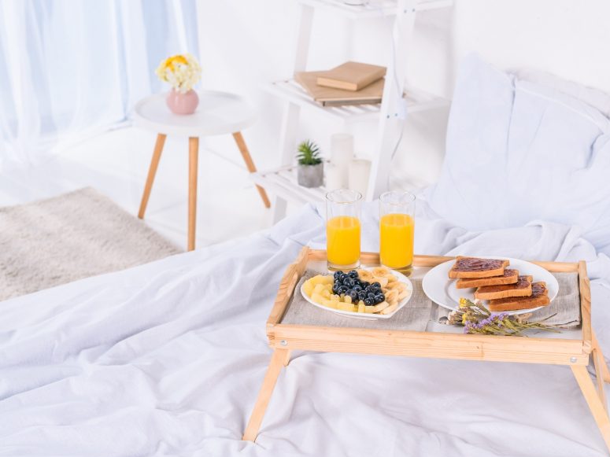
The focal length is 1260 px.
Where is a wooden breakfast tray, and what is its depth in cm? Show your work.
Location: (437, 343)
Opposite edges: (266, 327), (604, 363)
Span in pixels = sqrt((604 - 266)**2 + (363 - 327)**2) = 340 px
Real span ~ 53.6 cm
Depth = focal length * real span / span in pixels = 1260 * 53.6 / 340 = 198.6 cm
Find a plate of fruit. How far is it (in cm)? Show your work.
Location: (360, 292)
Opposite edges: (300, 292), (411, 292)
Span in pixels = 411 - 300 = 111 px
Real span ~ 18.3 cm
Depth = focal length * real span / span in pixels = 1260 * 18.3 / 111 = 207.7 cm
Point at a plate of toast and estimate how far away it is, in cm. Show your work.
Location: (492, 284)
Opposite edges: (423, 279), (558, 288)
Span in pixels = sqrt((558 - 423)**2 + (288 - 279)**2) = 135 px
Real span ~ 22.7 cm
Depth = focal length * real span / span in pixels = 1260 * 22.7 / 135 = 211.9 cm
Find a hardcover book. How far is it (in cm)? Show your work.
Location: (338, 94)
Opposite edges: (294, 79), (380, 98)
Span in pixels = sqrt((380 - 294)**2 + (98 - 79)**2) = 88 px
Real span ~ 21.3 cm
Depth = focal length * real span / span in pixels = 1260 * 21.3 / 88 = 305.0 cm
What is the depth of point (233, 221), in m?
3.672
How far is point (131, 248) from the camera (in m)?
3.433
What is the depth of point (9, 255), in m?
3.342
